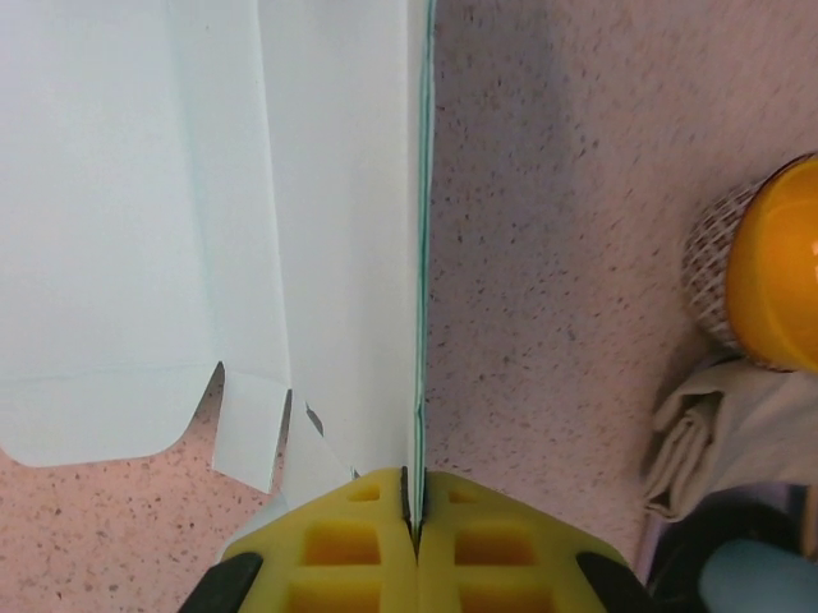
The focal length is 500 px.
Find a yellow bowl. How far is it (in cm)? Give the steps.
Pixel: (754, 307)
Endpoints: (771, 178), (771, 363)
Size in the image = 363 - 178 = 185 px
True size ~ 9.1 cm
Distance from the camera = focal length * true size / size in the image = 500 * 9.1 / 185 = 24.6 cm
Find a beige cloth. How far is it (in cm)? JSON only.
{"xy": [736, 424], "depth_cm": 27.6}
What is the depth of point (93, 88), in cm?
18.5
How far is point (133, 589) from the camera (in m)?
0.24
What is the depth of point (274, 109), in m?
0.18
